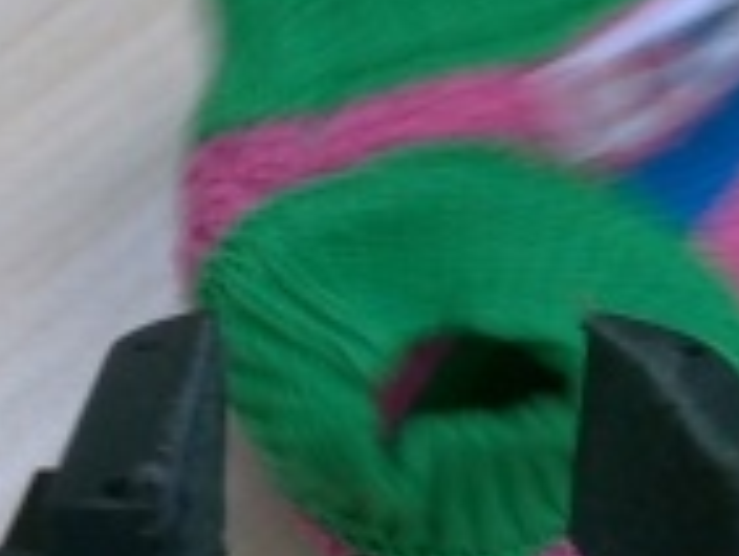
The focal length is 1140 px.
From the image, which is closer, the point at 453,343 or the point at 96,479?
the point at 96,479

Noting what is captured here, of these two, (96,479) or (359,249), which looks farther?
(359,249)

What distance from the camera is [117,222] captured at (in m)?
0.187

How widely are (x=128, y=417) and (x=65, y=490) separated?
1.0cm

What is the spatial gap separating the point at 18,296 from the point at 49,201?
18 mm

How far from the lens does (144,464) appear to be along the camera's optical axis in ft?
0.249

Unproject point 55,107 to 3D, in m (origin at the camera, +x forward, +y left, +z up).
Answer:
(0.196, 0.055, 0.029)

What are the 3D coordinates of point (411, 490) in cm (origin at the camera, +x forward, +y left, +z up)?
(12.9, -0.5, -2.4)

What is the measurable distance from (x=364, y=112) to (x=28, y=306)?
0.233 ft

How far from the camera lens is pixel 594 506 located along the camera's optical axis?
9.8cm

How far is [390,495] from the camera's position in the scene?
12.7 centimetres

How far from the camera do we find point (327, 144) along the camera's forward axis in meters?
0.132

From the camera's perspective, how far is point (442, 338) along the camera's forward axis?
0.127 m

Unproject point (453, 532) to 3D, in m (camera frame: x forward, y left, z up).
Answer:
(0.142, -0.010, -0.032)

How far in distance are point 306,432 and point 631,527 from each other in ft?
0.137

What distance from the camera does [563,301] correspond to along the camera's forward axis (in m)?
0.133

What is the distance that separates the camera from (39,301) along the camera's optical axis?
178 mm

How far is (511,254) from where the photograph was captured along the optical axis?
13.2 centimetres
